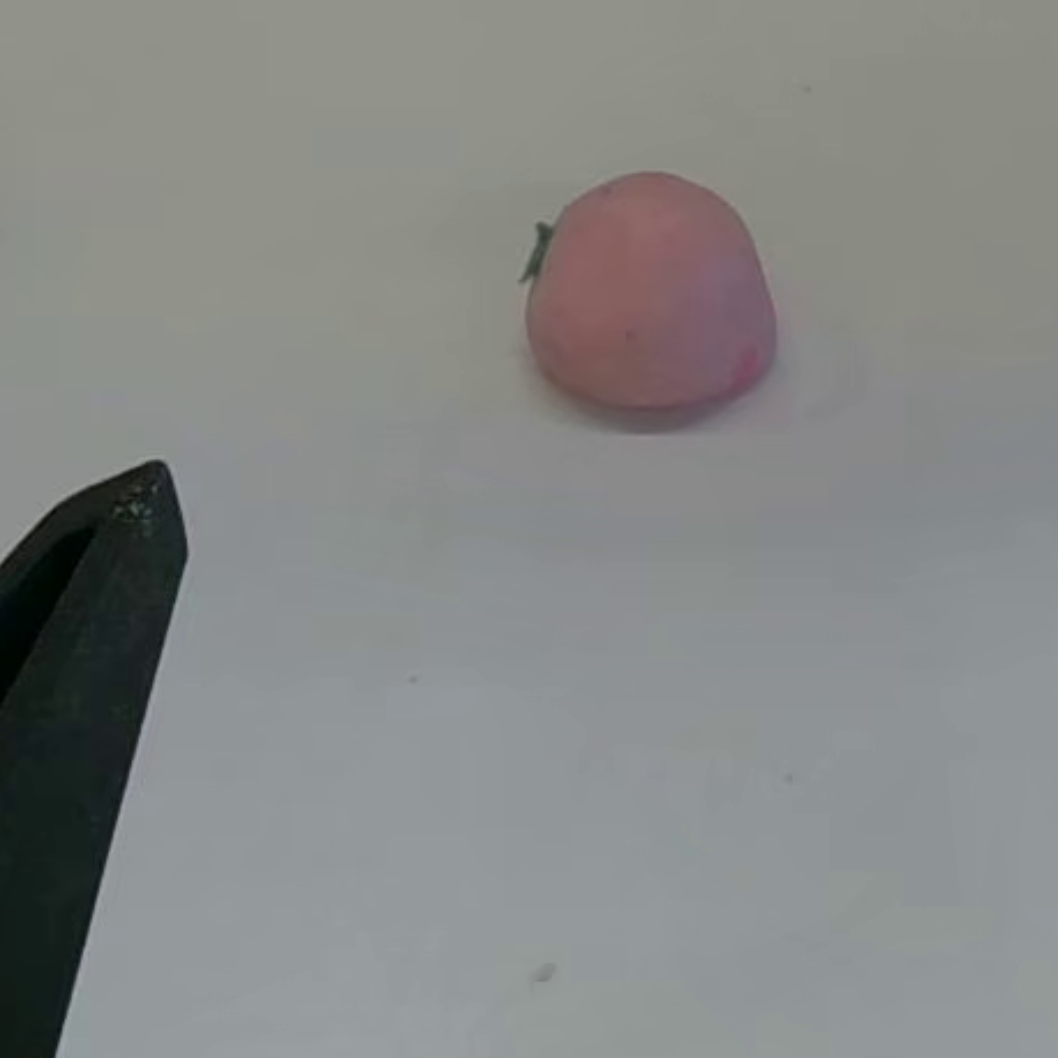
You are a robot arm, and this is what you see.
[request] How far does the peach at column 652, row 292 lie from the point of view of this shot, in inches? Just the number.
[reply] 15.3
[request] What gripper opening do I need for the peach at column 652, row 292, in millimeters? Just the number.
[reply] 67
